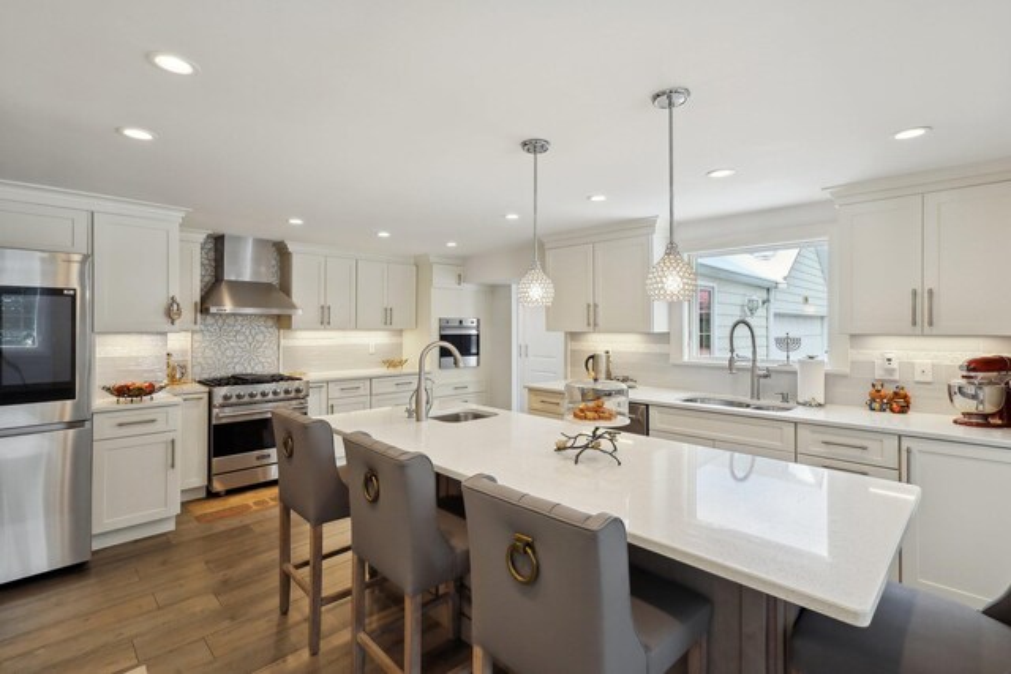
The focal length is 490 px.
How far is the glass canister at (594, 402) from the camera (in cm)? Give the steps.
Edge pixels: (564, 403), (629, 403)
Real size ≈ 28.8 cm
Size in pixels = 629 − 564 = 65 px
Depth = focal length × real size / size in pixels = 490 × 28.8 / 65 = 217.1 cm
